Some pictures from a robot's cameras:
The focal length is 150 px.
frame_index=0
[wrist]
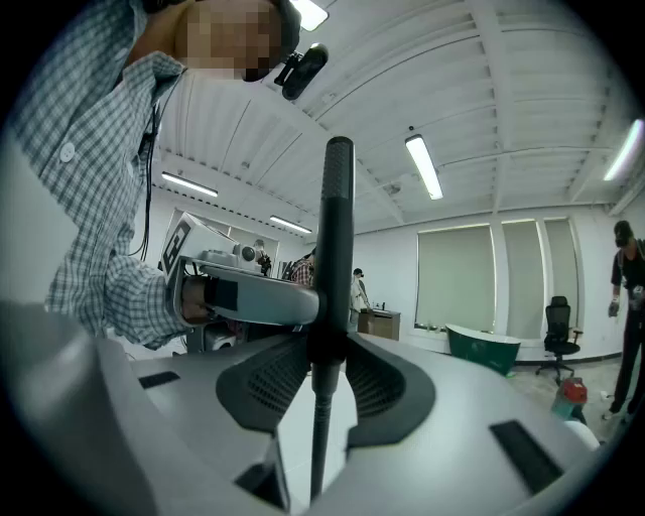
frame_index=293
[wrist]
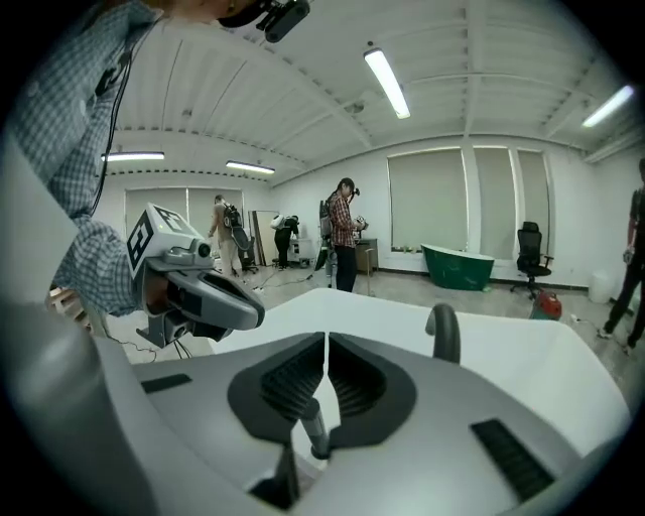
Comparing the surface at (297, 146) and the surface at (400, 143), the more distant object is the surface at (297, 146).
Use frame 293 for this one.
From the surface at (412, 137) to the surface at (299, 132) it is 2.4 metres.
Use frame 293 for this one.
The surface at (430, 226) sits 2.9 metres from the camera.
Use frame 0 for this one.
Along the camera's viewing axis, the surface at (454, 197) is 2.4 metres out.
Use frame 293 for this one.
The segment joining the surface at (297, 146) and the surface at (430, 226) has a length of 3.6 metres.
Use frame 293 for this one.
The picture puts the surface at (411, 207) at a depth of 3.1 metres.
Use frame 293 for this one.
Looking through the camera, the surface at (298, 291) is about 2.7 metres away.
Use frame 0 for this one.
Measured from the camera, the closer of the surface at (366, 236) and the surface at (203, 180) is the surface at (203, 180).
